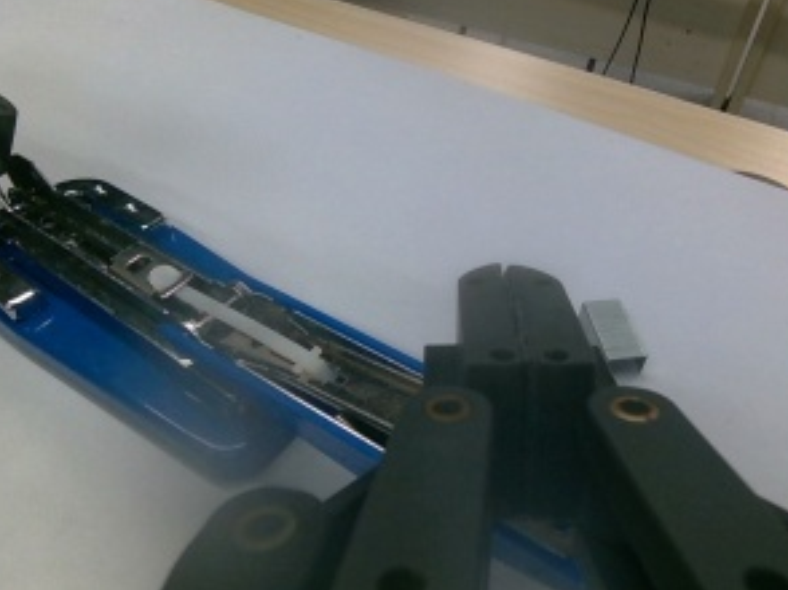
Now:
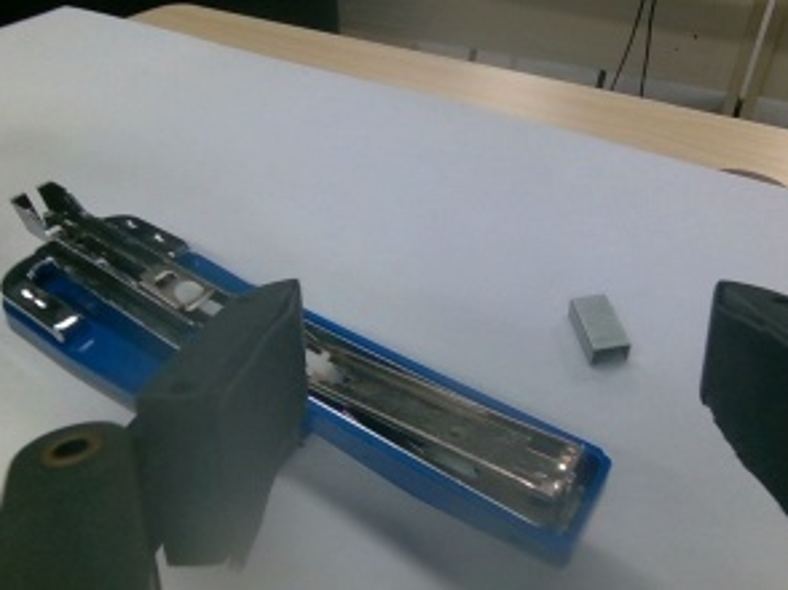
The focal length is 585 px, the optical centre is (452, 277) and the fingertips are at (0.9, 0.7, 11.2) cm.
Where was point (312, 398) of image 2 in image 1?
[300, 399]
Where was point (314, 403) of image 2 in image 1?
[303, 405]
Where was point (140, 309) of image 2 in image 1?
[110, 295]
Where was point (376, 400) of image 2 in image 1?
[374, 405]
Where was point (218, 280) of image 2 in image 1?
[197, 260]
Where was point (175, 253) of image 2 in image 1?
[149, 226]
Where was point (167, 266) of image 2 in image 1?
[141, 249]
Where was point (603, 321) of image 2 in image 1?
[617, 329]
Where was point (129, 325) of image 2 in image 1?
[96, 310]
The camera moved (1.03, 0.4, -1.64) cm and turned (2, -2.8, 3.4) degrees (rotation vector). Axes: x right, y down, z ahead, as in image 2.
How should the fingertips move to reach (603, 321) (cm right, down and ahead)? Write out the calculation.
In image 1: (617, 329)
Lens distortion: small
Without the rotation = (617, 329) rotated by (-2, 2.8, -3.4) degrees = (652, 340)
Shift in x = 652 − 603 = 49 px
Pixels from centre = 652 − 452 = 200 px
Depth = (focal length × move right − pixels from centre × move ahead) / shift = (585 × 1.03 − 200 × (-1.64)) / 49 = (602.55 − (-328)) / 49 = 930.55 / 49 = 19.0 cm
Right of the camera = (x − centre x) × depth / focal length = (603 − 452) × 19.0 / 585 = 4.9 cm
Down from the camera = (y − centre y) × depth / focal length = (321 − 277) × 19.0 / 585 = 1.4 cm
From the fingertips = (right, down, depth) − fingertips = (4.9, 1.4, 19.0) − (0.9, 0.7, 11.2) = (4.0, 0.7, 7.8) cm
Between the fingers? no
